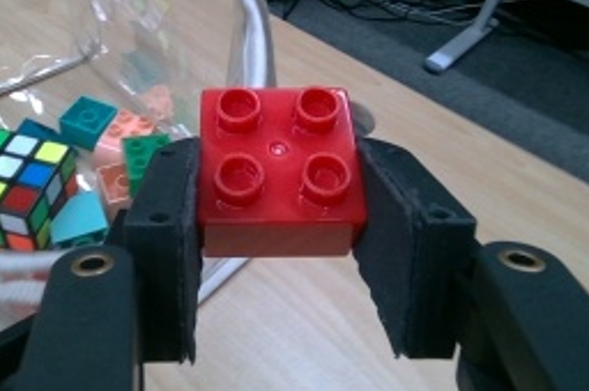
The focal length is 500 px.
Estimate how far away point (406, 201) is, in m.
0.08
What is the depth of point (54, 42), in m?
0.47
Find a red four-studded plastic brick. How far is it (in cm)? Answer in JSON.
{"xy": [279, 169], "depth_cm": 9.6}
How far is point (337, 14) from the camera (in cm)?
191.7
